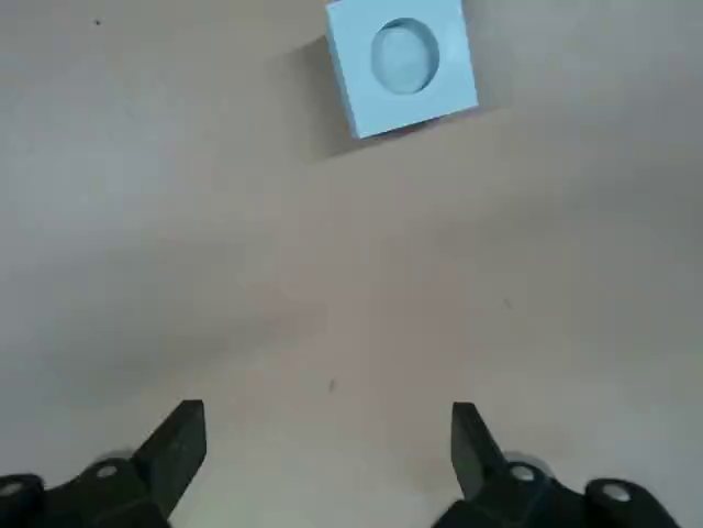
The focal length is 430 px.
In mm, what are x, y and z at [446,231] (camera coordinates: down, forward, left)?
(-38, 416, -91)

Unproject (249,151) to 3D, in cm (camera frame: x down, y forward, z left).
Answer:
(-10.8, 38.7, 9.4)

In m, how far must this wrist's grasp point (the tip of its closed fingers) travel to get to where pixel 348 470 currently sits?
0.39

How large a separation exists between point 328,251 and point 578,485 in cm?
42.4

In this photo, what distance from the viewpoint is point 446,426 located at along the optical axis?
48.5 centimetres

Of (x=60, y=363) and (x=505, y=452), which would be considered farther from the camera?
(x=505, y=452)

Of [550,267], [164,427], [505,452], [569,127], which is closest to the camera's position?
[164,427]

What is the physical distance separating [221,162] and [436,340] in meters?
0.28

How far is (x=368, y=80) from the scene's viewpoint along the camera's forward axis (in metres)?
0.30

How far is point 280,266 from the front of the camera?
421 millimetres

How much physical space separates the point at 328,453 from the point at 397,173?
0.32 meters

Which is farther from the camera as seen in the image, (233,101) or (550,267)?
(550,267)

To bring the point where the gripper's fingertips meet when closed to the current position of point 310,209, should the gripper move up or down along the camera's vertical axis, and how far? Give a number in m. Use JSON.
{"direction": "up", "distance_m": 0.108}

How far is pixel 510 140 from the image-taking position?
1.283 ft

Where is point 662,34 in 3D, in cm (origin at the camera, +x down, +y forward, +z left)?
(-20.5, 36.8, -26.9)

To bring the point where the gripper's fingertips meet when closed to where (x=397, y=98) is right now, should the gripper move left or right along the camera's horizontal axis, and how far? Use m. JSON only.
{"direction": "right", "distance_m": 0.039}

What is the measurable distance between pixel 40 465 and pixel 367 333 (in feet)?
1.33

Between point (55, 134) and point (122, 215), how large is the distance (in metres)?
0.09

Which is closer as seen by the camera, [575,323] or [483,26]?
[483,26]

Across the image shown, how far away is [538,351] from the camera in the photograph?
1.509 ft

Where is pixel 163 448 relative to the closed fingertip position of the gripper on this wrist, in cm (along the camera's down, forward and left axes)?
(-0.4, -4.5, 4.2)

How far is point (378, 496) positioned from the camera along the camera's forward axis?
0.51m

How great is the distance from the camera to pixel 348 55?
29.2cm

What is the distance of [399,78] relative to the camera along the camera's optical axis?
0.31 meters

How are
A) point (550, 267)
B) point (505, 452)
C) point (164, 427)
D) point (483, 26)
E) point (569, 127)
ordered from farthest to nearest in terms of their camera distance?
1. point (505, 452)
2. point (550, 267)
3. point (569, 127)
4. point (483, 26)
5. point (164, 427)

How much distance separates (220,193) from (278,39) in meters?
0.14

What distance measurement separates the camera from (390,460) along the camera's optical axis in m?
0.50
